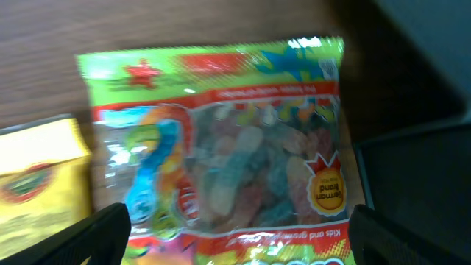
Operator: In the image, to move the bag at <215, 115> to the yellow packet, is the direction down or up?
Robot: down
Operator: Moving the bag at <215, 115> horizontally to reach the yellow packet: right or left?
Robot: left
